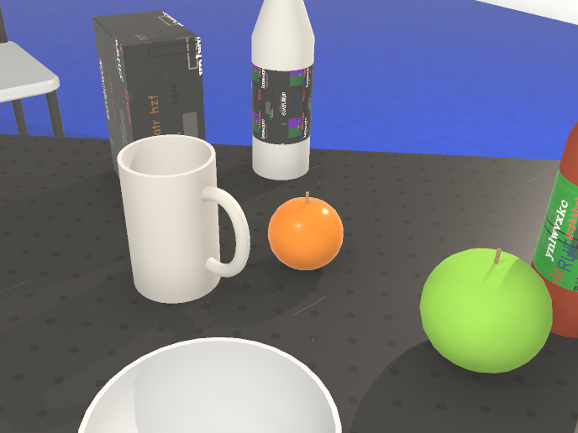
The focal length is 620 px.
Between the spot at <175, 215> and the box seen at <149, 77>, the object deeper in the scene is the box seen at <149, 77>.
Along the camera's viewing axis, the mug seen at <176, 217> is 43 cm out.
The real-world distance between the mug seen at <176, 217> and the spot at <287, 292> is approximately 11 cm.
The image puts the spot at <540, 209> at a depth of 60 cm.
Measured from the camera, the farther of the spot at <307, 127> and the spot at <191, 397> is the spot at <307, 127>.
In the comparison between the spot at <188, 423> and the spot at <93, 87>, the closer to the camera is the spot at <188, 423>.
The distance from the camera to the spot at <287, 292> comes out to 48 cm.
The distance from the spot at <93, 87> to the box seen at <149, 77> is 242 cm.
